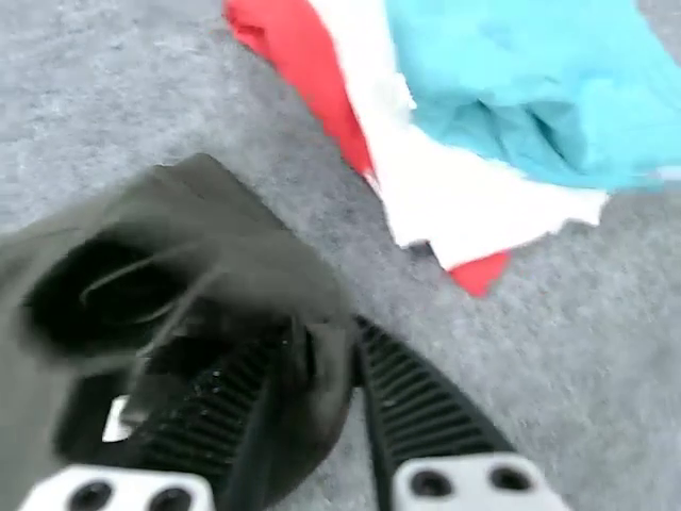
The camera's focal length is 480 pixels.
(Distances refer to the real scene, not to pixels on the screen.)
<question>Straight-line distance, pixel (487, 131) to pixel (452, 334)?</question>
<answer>I'd say 9.5 cm.</answer>
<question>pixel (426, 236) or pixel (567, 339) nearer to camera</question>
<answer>Looks like pixel (426, 236).</answer>
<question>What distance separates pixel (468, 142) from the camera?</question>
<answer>I'd estimate 21.7 cm.</answer>
